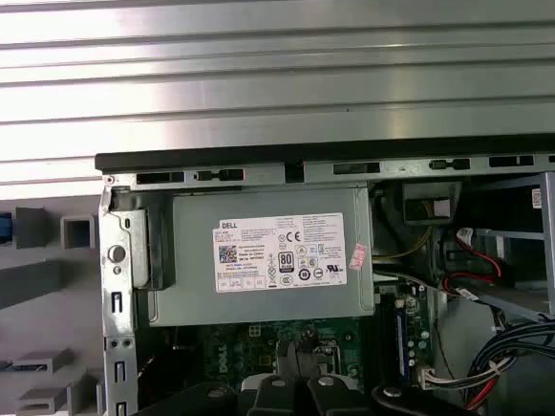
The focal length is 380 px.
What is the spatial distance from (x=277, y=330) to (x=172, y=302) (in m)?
0.165

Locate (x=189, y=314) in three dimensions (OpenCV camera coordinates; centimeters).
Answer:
(-5.1, 6.2, 22.0)

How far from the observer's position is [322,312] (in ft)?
0.730

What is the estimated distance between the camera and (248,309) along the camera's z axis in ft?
0.726

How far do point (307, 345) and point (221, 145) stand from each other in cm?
21.2

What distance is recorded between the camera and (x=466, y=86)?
1.281 feet

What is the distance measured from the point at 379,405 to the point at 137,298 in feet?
0.503

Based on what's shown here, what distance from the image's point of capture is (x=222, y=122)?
1.252 feet

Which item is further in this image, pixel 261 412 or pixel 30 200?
pixel 30 200

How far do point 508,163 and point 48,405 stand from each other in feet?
1.408

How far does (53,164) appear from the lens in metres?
0.375

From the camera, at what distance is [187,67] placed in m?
0.382

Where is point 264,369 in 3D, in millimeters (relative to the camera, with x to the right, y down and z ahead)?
(-13, 152, 354)

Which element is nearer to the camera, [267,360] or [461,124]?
[267,360]

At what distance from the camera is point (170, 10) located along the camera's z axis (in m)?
0.382

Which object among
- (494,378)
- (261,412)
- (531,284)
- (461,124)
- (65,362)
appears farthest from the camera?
(461,124)

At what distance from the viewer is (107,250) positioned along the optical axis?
0.677ft
